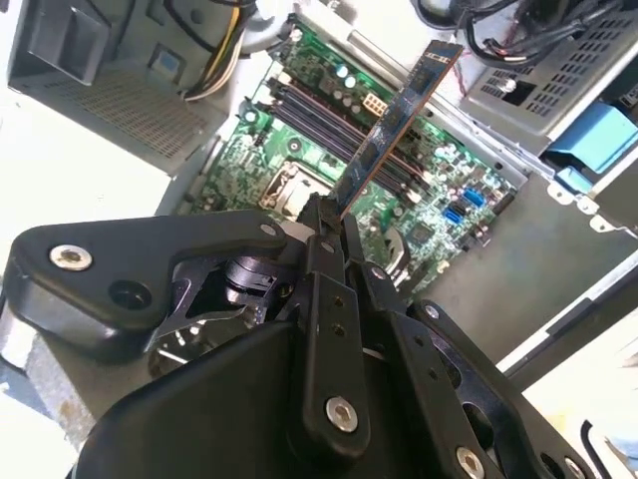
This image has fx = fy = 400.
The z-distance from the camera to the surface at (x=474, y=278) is 36 cm.
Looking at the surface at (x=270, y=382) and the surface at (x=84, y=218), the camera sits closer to the surface at (x=270, y=382).
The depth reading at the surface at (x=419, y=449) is 7 cm.
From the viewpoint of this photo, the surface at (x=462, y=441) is 7 cm away.
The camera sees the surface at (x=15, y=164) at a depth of 20 cm.
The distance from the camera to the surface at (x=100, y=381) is 6 cm.
